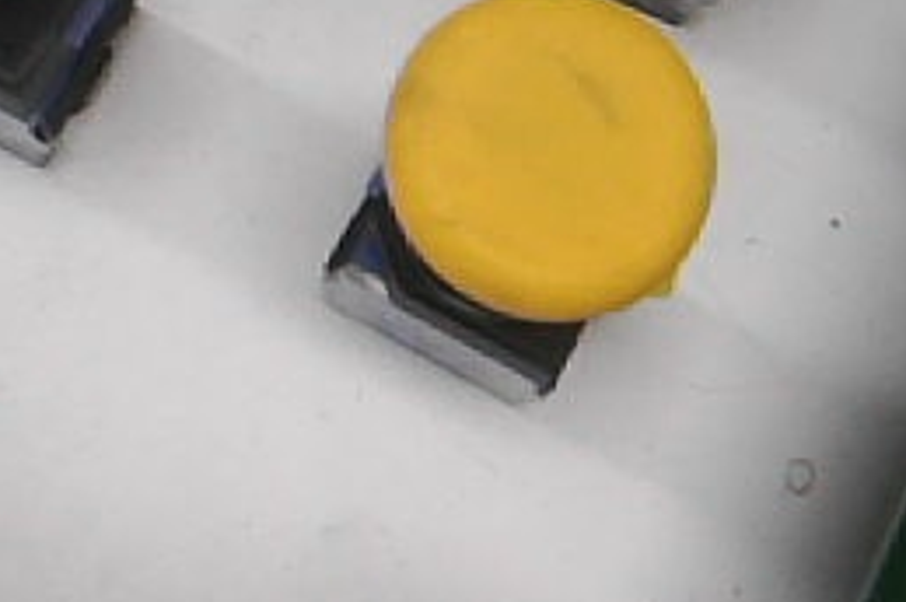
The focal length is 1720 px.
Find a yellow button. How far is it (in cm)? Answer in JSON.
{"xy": [543, 117], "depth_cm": 19.5}
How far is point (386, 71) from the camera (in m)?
0.270
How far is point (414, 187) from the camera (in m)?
0.192
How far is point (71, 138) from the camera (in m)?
0.258
